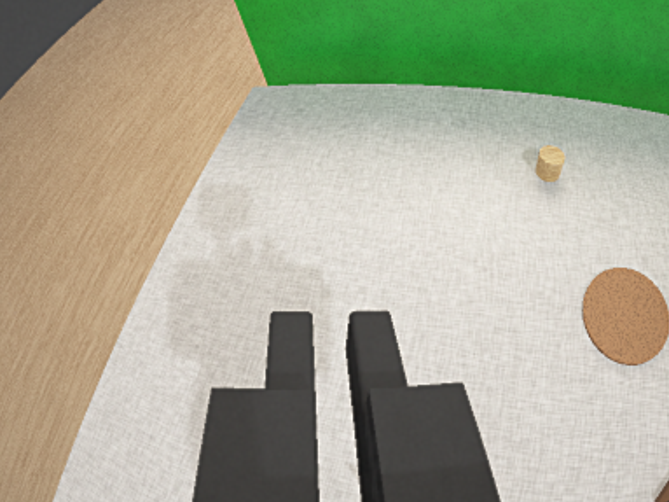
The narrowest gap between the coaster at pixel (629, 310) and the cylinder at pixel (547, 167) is 12.3 cm.
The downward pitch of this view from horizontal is 56 deg.
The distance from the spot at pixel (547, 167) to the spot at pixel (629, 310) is 17.8 cm.
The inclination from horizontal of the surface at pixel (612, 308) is 0 deg.
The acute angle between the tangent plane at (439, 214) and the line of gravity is 90 deg.
